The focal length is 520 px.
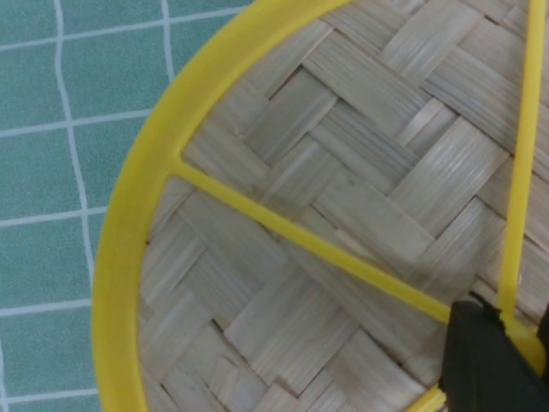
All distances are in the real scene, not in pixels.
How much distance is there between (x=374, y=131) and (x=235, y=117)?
1.51 inches

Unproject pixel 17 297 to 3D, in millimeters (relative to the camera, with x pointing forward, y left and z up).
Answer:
(247, 118, -42)

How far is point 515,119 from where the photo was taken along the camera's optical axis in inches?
5.04

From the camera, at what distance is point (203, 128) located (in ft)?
0.48

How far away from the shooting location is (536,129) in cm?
12.8

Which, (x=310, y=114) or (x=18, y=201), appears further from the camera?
(x=18, y=201)

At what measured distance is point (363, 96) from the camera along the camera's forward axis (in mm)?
140

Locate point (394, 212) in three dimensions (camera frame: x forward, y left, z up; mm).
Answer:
(130, -31, -2)

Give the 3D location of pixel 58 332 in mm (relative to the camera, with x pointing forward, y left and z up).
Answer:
(243, 98, -58)

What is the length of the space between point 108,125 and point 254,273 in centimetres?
13.6

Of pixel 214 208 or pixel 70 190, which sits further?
pixel 70 190

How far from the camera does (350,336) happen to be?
5.15 inches

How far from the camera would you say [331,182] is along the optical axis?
0.14 m

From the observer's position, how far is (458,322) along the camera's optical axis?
0.345ft

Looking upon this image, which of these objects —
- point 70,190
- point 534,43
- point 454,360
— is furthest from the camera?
point 70,190

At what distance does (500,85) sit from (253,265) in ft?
0.26

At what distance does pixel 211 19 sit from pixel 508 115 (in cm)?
14.8

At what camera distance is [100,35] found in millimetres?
241

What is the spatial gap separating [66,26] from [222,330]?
17.5 cm

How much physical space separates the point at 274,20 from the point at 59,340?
0.18 meters

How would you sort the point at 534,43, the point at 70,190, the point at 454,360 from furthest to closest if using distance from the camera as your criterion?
the point at 70,190
the point at 534,43
the point at 454,360

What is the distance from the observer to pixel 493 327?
10.0cm

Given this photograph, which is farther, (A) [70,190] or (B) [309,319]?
(A) [70,190]
